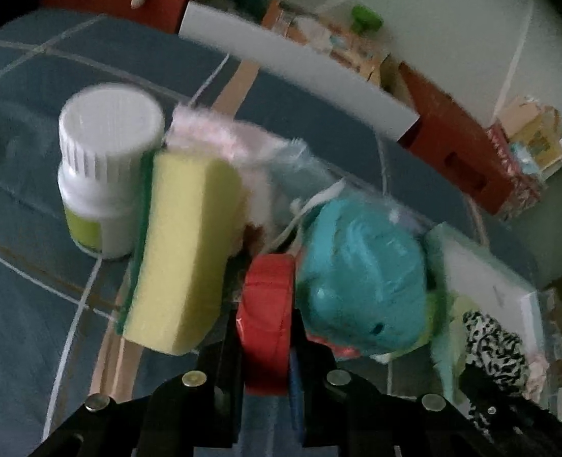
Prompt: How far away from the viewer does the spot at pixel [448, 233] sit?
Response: Maybe 33.4 cm.

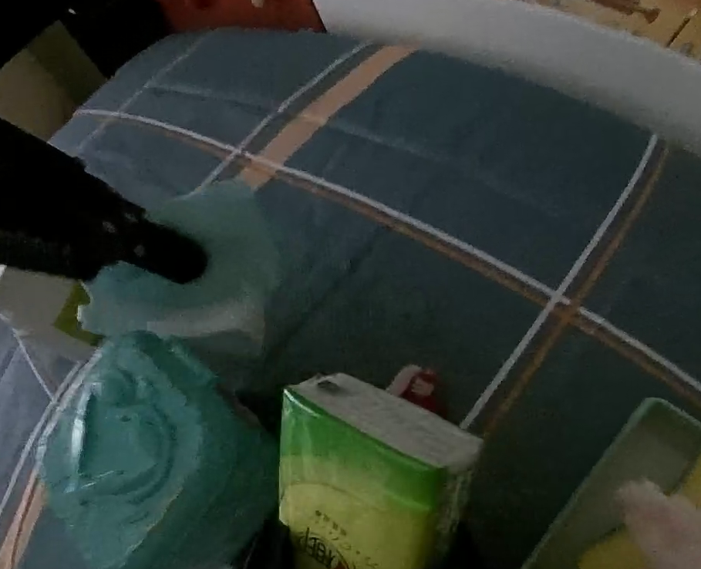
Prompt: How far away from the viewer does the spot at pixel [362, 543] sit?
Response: Maybe 9.0 cm.

